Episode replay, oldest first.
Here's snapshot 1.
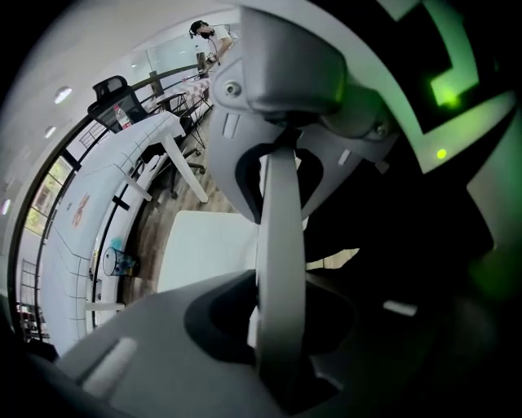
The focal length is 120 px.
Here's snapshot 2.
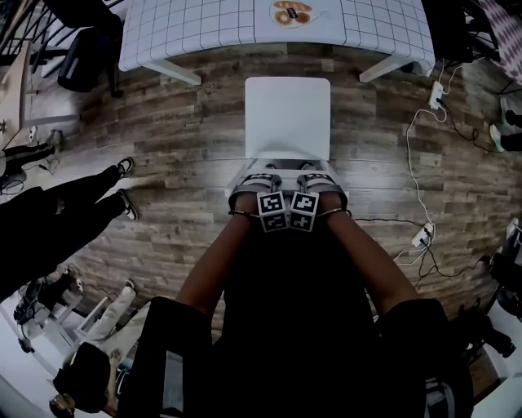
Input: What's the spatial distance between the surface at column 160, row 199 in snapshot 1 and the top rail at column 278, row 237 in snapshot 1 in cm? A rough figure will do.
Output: 146
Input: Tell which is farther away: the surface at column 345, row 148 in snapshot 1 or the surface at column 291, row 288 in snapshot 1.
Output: surface at column 345, row 148 in snapshot 1
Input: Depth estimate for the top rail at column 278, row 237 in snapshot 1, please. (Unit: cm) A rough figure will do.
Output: 5
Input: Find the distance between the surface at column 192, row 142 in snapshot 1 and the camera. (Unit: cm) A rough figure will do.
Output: 145
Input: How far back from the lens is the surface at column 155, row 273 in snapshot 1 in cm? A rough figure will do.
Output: 73
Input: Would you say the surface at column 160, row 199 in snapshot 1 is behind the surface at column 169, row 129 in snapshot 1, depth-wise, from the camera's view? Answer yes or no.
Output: Yes
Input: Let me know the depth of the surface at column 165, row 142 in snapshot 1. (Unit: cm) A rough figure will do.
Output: 49
